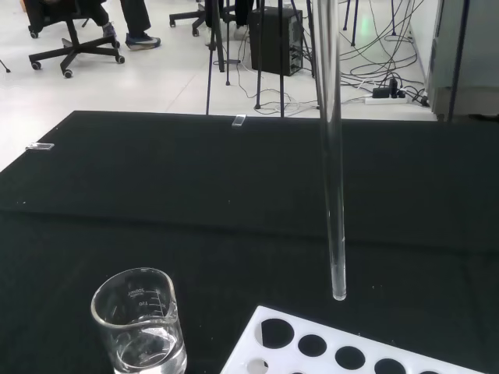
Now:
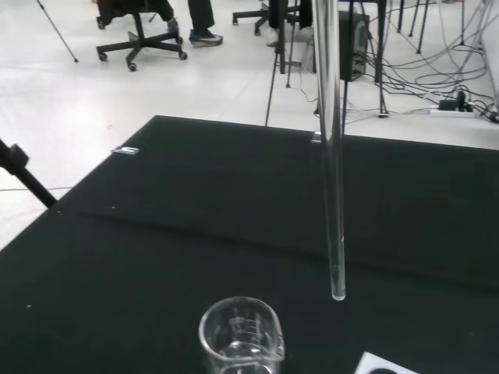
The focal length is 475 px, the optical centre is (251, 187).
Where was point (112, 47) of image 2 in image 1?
[46, 55]
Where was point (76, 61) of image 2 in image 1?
[7, 71]
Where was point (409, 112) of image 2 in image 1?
[345, 102]
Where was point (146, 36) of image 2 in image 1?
[80, 41]
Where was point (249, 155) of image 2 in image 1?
[169, 142]
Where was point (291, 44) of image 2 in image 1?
[227, 42]
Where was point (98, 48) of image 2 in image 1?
[31, 57]
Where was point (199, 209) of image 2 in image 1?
[115, 197]
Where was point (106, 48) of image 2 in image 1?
[39, 56]
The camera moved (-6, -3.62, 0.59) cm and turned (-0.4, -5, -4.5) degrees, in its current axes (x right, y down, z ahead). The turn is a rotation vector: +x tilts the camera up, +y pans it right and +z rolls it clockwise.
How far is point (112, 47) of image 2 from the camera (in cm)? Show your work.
Same point in image 1: (46, 55)
Lens distortion: small
Without the rotation = (46, 55) rotated by (0.4, 5, 4.5) degrees = (104, 42)
Shift in x = 104 - 112 = -8 px, too small to triangulate
Depth by eye ~ 340.2 cm
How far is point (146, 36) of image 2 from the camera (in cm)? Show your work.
Same point in image 1: (80, 41)
Lens distortion: small
Without the rotation = (80, 41) rotated by (0.4, 5, 4.5) degrees = (137, 30)
Shift in x = 137 - 146 = -9 px, too small to triangulate
Depth by eye ~ 360.5 cm
